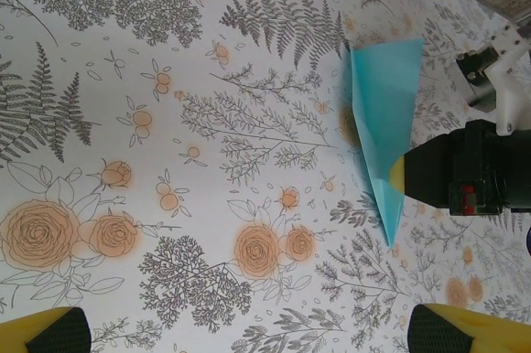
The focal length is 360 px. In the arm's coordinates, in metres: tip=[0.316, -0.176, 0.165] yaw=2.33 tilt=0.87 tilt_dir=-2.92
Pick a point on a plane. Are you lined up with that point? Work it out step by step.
Plane: pixel (385, 127)
Going straight down, the gripper lands at: (121, 304)
Gap right in the image ≈ 0.233 m
Gap up in the image ≈ 0.158 m
Image right, in the arm's axes = (cos(yaw), sin(yaw)) = (cos(2.33), sin(2.33)) = (-0.688, 0.725)
Image up, in the arm's axes = (-sin(yaw), cos(yaw)) = (-0.725, -0.688)
Move = gap right × image right + gap up × image up = 0.233 × (-0.688, 0.725) + 0.158 × (-0.725, -0.688) = (-0.275, 0.060) m
New position = tip + move = (0.316, -0.176) + (-0.275, 0.060) = (0.041, -0.116) m
Length of the move = √((-0.275)² + 0.060²) = 0.281 m
Lined up (within 0.02 m)? 0.281 ≥ 0.02, so no
